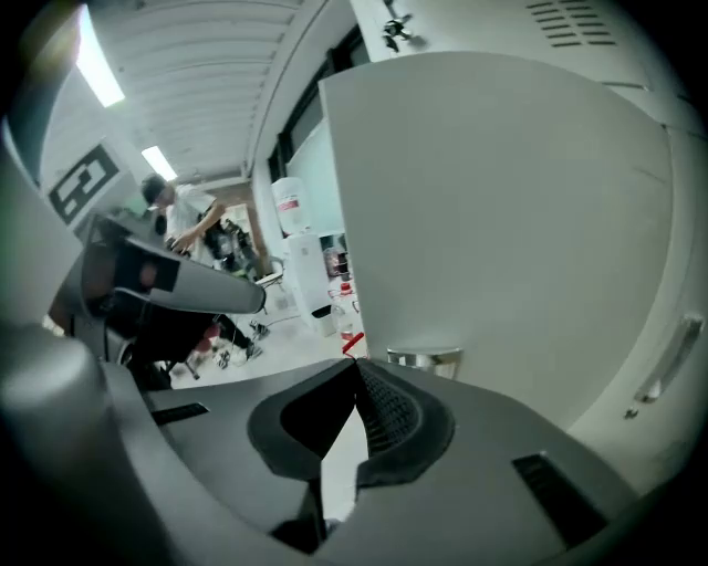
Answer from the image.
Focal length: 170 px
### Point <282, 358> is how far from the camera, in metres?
The distance from the camera to point <282, 358> is 1.224 metres.

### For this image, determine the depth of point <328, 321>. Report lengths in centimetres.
The distance from the camera to point <328, 321> is 134.4 centimetres.

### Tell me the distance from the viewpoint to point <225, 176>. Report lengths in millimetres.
In camera coordinates, point <225, 176> has a depth of 3147 millimetres.

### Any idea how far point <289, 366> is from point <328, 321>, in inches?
Point <328, 321> lies at a distance from point <289, 366> of about 18.4 inches.

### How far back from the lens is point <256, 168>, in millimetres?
The depth of point <256, 168> is 2825 millimetres.

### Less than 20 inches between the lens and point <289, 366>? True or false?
False.

